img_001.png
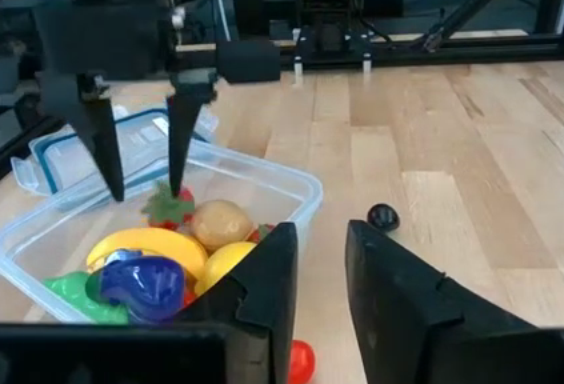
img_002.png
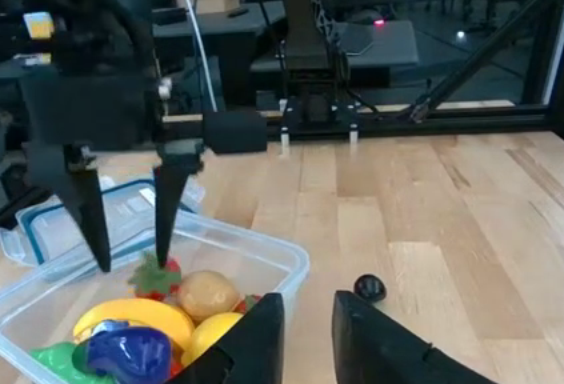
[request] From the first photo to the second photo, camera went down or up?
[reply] up
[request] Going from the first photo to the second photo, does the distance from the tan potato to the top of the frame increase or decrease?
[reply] increase
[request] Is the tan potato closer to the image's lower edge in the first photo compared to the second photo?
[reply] no
